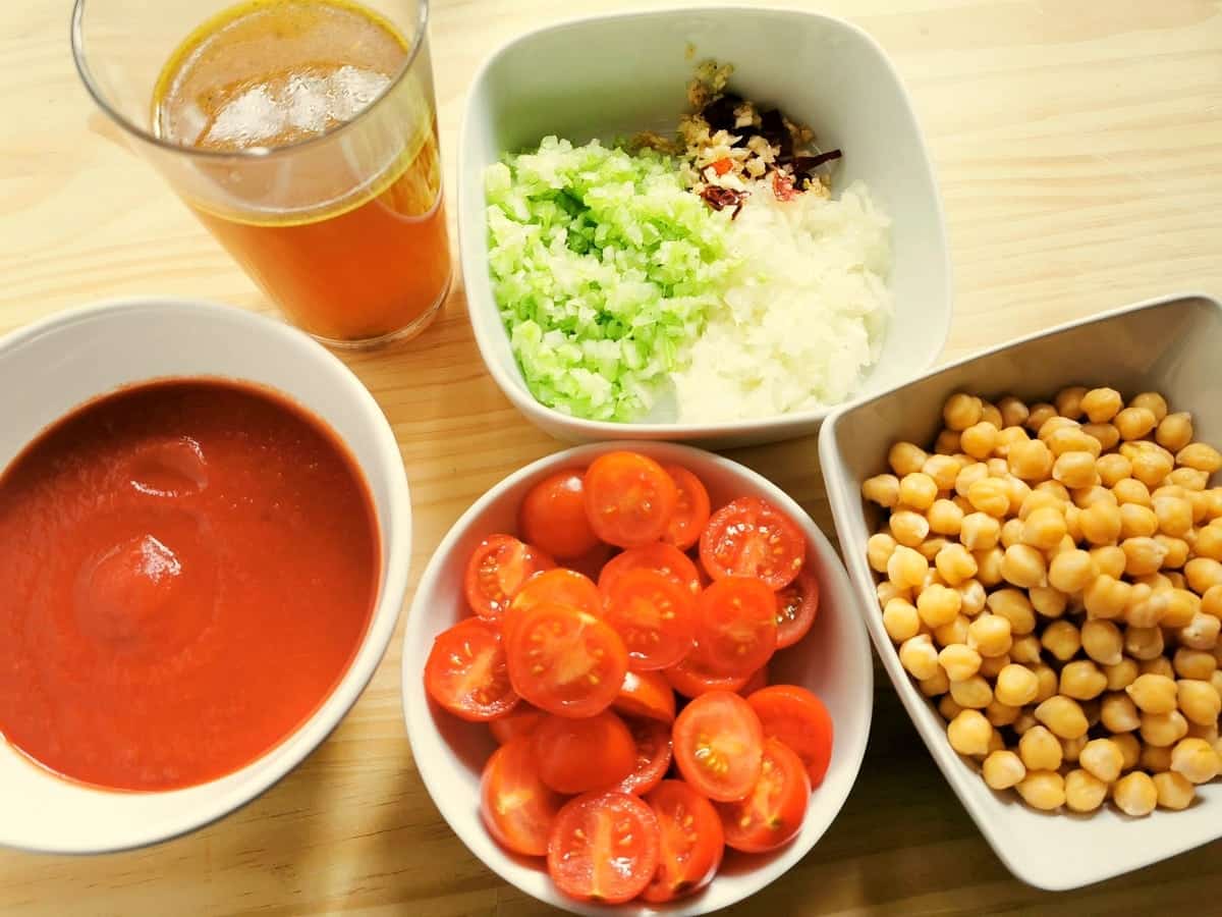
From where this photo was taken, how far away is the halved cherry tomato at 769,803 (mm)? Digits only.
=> 374
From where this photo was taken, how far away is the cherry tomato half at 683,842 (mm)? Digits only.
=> 373
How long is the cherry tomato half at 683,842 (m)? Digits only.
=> 0.028
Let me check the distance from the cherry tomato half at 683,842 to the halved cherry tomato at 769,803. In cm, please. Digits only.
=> 2.3
